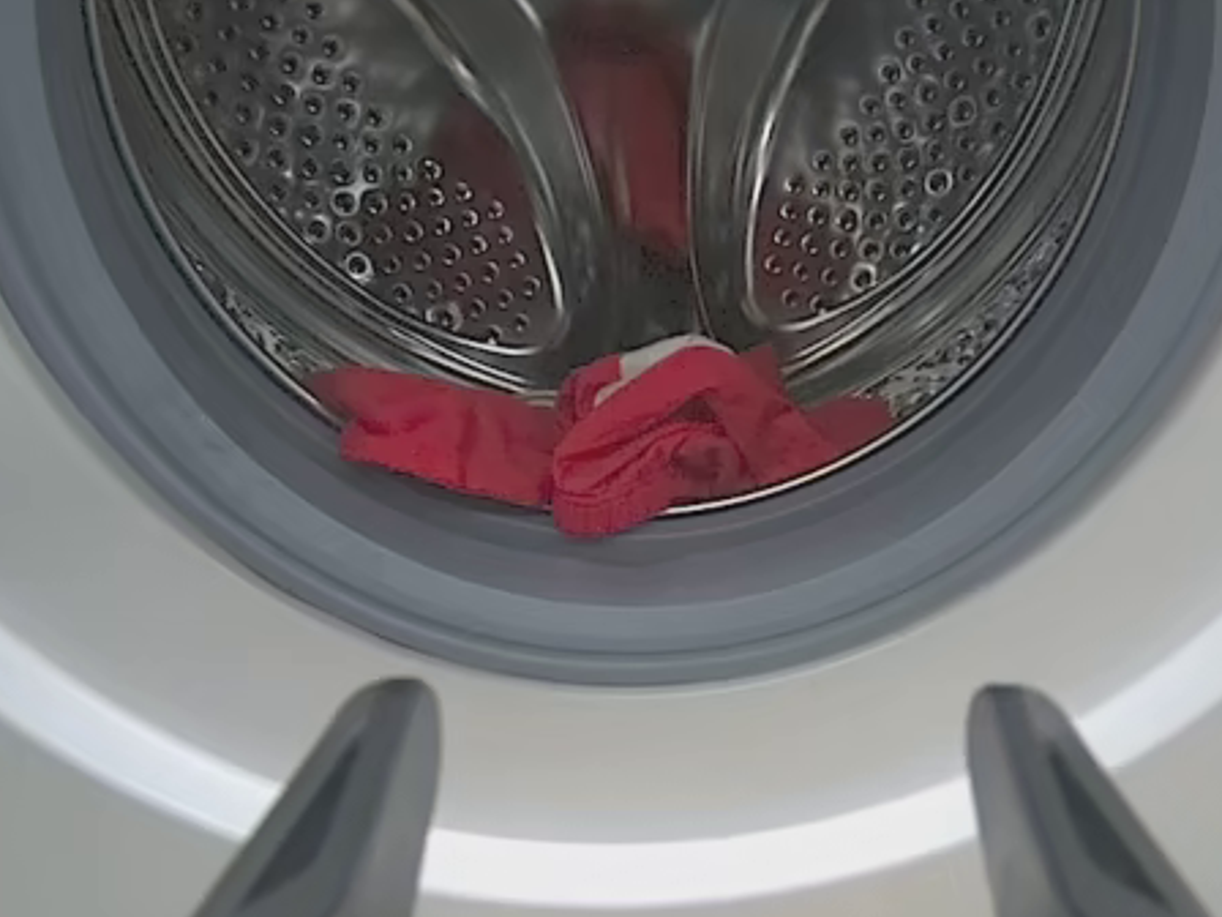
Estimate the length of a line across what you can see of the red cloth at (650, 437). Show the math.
True size ≈ 16.3 cm
Opposite edges: (357, 462), (887, 417)
Size in pixels = sqrt((887 - 357)^2 + (462 - 417)^2) = 532 px
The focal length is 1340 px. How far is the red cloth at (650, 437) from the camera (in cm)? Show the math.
Distance = focal length * true size / size in pixels = 1340 * 16.3 / 532 = 41.1 cm
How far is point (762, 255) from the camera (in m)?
0.642
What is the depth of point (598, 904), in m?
0.407
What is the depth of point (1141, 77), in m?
0.332
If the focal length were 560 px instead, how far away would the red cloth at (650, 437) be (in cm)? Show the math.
Distance = focal length * true size / size in pixels = 560 * 16.3 / 532 = 17.2 cm
